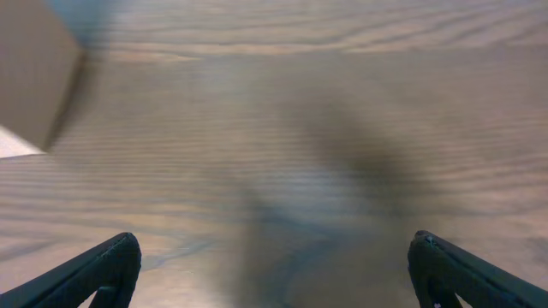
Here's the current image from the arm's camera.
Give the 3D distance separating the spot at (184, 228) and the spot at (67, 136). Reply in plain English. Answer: The distance separating the spot at (184, 228) and the spot at (67, 136) is roughly 14.4 cm.
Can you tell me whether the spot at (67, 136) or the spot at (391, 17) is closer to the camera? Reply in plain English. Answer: Checking the spot at (67, 136) against the spot at (391, 17), the one with less depth is the spot at (67, 136).
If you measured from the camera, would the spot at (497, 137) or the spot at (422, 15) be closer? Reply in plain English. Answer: Measured from the camera, the closer of the spot at (497, 137) and the spot at (422, 15) is the spot at (497, 137).
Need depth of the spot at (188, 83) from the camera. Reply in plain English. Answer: The z-distance from the camera to the spot at (188, 83) is 26.4 cm.
